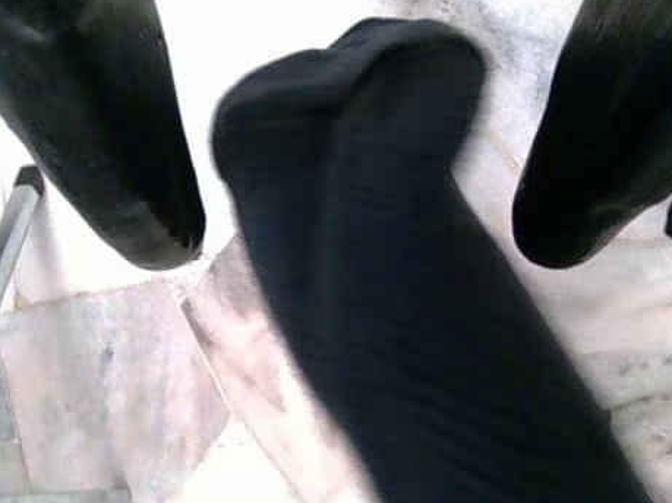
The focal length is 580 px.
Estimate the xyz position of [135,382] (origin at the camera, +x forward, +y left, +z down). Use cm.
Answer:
(76.9, 26.8, 17.5)

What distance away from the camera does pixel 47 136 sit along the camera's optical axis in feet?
0.205

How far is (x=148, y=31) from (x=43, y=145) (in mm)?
17

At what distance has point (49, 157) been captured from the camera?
0.065 m

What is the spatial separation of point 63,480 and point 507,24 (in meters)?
0.828

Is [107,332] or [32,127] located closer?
[32,127]

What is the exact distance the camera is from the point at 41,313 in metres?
0.755

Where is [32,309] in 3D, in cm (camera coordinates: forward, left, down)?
(75.4, 39.3, 7.5)

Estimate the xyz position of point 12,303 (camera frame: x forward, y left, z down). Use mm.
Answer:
(750, 417, 67)

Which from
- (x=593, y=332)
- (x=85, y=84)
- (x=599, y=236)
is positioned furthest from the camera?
(x=593, y=332)

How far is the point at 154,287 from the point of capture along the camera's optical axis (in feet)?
2.433

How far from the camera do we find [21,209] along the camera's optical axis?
657 millimetres

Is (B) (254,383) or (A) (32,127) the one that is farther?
(B) (254,383)

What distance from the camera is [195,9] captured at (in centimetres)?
67.2

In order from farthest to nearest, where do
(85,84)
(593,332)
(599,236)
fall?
(593,332) → (599,236) → (85,84)

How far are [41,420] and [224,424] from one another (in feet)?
0.829

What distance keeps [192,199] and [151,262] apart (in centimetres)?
1.4

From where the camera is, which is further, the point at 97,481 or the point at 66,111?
the point at 97,481

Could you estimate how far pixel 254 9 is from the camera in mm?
671

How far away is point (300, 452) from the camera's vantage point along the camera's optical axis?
2.554 feet

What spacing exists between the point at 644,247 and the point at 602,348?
13.9cm

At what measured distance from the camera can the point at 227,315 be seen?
0.745m

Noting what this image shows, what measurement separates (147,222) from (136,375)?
0.747m
